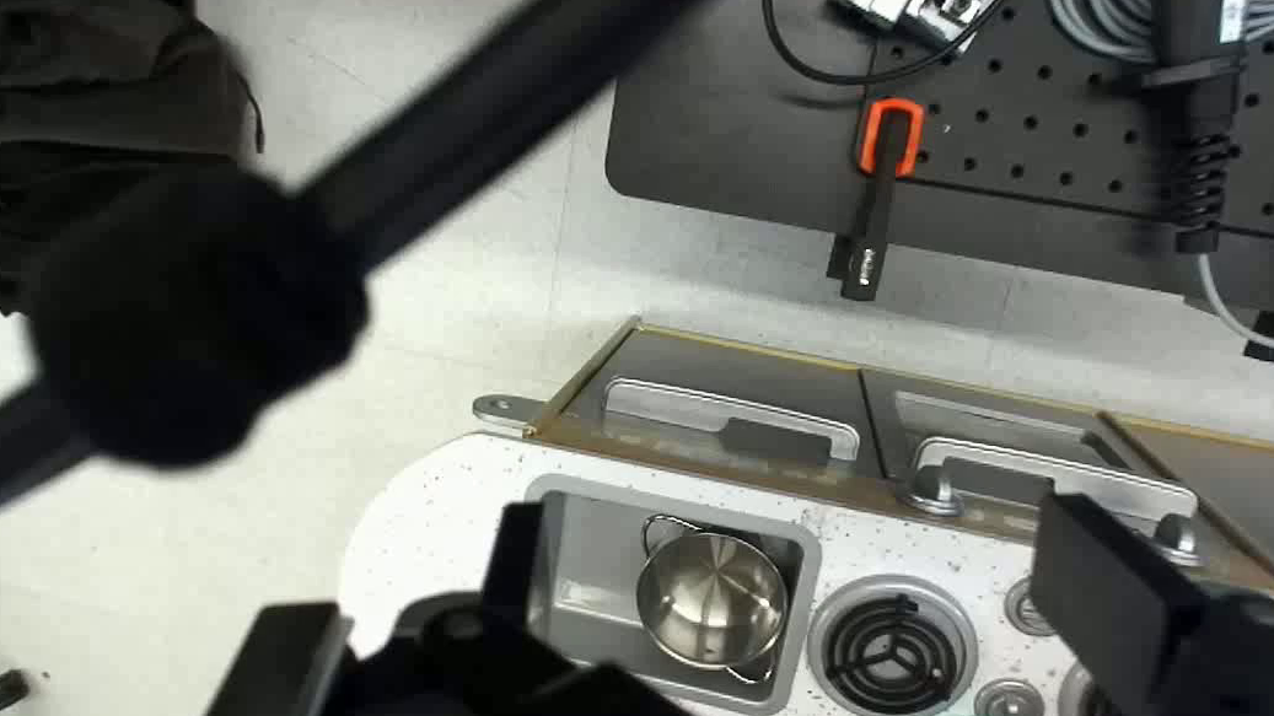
Seen from the camera, the metal pot lies at a depth of 818 millimetres.
The real-world width of the metal pot is close to 135 millimetres.
